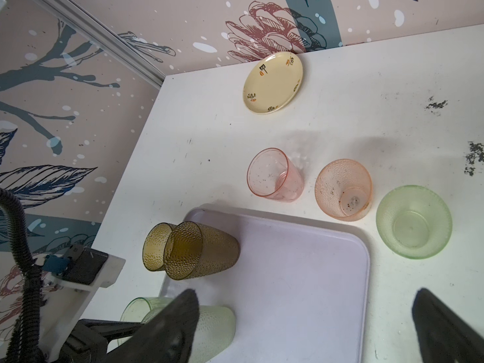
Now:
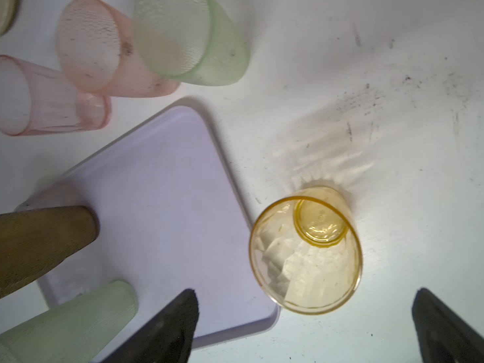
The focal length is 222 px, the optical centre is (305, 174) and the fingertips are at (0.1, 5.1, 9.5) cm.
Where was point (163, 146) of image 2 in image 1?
[321, 249]
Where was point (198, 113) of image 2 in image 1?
[367, 250]
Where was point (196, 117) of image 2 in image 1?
[364, 252]
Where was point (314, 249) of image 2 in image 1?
out of view
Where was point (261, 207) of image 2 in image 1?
out of view
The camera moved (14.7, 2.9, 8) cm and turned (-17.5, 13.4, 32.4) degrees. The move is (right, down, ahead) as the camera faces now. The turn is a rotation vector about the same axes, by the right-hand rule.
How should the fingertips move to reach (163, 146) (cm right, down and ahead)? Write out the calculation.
Same point in image 1: (321, 249)
Lens distortion: small
Corrected for the turn = (321, 249) rotated by (17.5, -13.4, -32.4) degrees = (289, 177)
Disparity in x = 289 - 163 = 126 px
Pixels from centre = 289 - 305 = -16 px
Depth = (focal length * move right - pixels from centre * move ahead) / disparity = (222 * 14.7 - (-16) * 8) / 126 = (3263.4 - (-128)) / 126 = 3391.4 / 126 = 26.9 cm
Right of the camera: about -17.3 cm
Down from the camera: about -3.1 cm
Offset = (right, down, depth) - fingertips = (-17.3, -3.1, 26.9) - (0.1, 5.1, 9.5) = (-17.4, -8.2, 17.4) cm
Would closing now pinch that exact spot? no
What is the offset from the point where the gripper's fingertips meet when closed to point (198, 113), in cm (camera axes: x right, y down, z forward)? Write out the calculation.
Same point in image 1: (367, 250)
Lens distortion: small
Corrected for the turn = (367, 250) rotated by (17.5, -13.4, -32.4) degrees = (325, 154)
Disparity in x = 325 - 198 = 127 px
Pixels from centre = 325 - 305 = 20 px
Depth = (focal length * move right - pixels from centre * move ahead) / disparity = (222 * 14.7 - 20 * 8) / 127 = (3263.4 - 160) / 127 = 3103.4 / 127 = 24.4 cm
Right of the camera: about -11.8 cm
Down from the camera: about -6.3 cm
Offset = (right, down, depth) - fingertips = (-11.8, -6.3, 24.4) - (0.1, 5.1, 9.5) = (-11.9, -11.4, 14.9) cm
Would closing now pinch that exact spot? no
